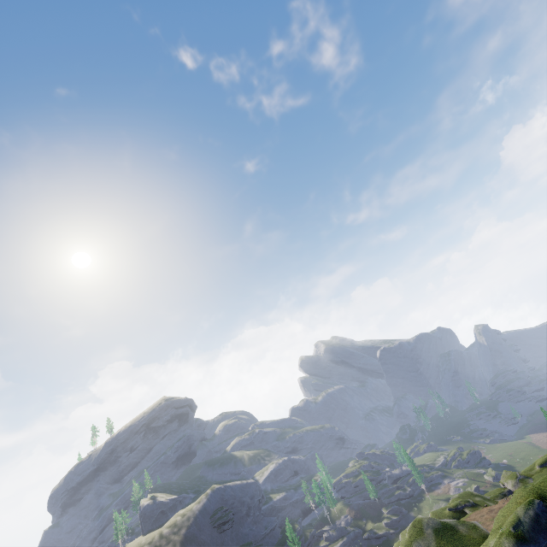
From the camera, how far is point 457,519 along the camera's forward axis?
1672 inches

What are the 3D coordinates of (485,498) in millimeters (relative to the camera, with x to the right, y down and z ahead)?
(35046, 37312, 45312)

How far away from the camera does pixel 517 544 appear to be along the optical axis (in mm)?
22562

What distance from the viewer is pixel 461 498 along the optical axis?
4603cm

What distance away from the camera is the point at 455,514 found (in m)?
43.2

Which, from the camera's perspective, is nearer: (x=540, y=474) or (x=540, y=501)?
(x=540, y=501)

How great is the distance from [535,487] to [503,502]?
27.5 m

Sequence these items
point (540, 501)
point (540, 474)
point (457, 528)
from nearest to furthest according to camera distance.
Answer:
point (540, 501) → point (457, 528) → point (540, 474)

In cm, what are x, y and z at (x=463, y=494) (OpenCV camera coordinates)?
(3272, 3802, 4706)

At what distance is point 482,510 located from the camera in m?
41.6

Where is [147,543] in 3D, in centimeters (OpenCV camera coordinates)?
(-3572, 7641, 7750)

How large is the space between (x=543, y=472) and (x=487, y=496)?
11084 millimetres

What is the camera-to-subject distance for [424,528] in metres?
29.0

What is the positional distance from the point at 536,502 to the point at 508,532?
362 centimetres

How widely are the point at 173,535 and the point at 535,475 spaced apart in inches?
3561

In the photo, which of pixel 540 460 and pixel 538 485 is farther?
pixel 540 460

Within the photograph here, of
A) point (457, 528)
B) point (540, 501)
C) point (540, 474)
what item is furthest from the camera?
point (540, 474)

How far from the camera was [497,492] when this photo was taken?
4659 centimetres

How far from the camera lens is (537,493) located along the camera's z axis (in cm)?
2464

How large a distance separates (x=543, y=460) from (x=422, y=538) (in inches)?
1595

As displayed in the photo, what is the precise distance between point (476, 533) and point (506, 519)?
445 cm

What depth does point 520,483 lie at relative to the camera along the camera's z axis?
47031 millimetres

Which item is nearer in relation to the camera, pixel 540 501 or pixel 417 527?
pixel 540 501
